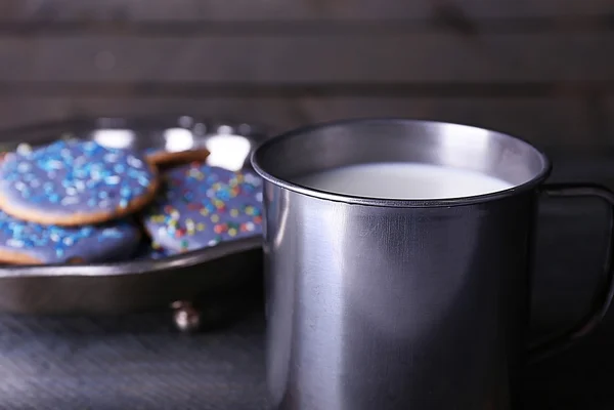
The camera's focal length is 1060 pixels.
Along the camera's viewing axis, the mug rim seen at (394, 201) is 29.8 centimeters out.
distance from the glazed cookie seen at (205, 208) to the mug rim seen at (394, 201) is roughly 19.1 centimeters
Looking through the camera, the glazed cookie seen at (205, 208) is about 47.5 centimeters away.
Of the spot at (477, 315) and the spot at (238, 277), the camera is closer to the spot at (477, 315).
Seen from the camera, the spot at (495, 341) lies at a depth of 32.1 centimeters.
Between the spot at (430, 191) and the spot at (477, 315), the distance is 5.7 centimeters.
